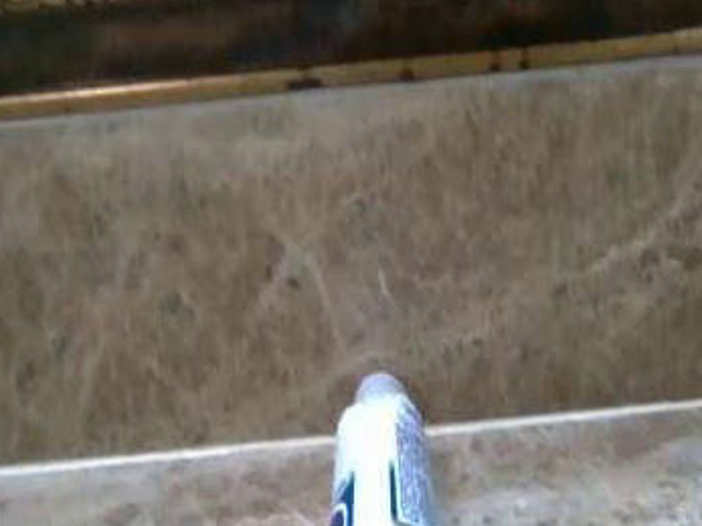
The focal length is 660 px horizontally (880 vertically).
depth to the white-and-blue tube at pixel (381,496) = 20 centimeters
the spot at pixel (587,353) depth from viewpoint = 31 centimeters
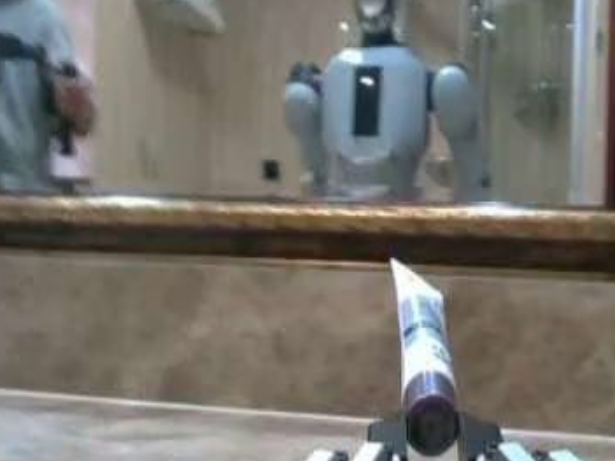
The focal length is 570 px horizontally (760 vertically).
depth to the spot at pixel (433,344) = 24 centimeters
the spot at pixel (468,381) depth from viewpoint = 58 centimeters
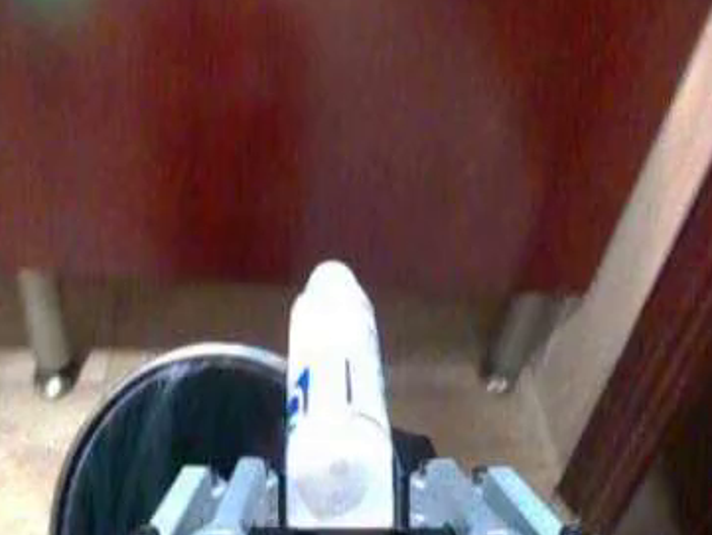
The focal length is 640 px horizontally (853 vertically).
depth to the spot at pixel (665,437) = 67 centimeters
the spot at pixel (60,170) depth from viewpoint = 59 centimeters
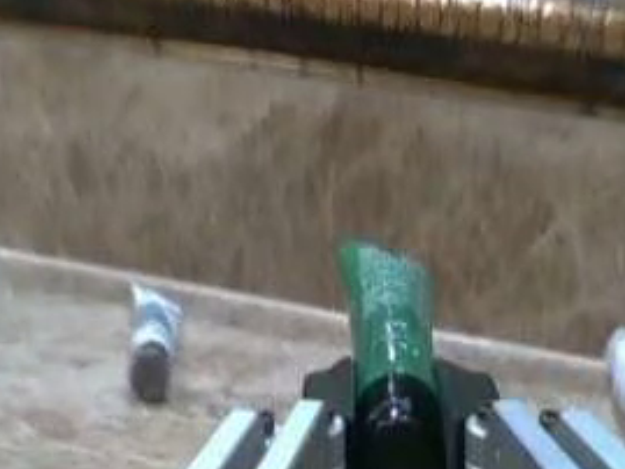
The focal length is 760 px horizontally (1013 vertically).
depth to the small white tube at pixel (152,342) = 42 centimeters
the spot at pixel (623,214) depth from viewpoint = 49 centimeters
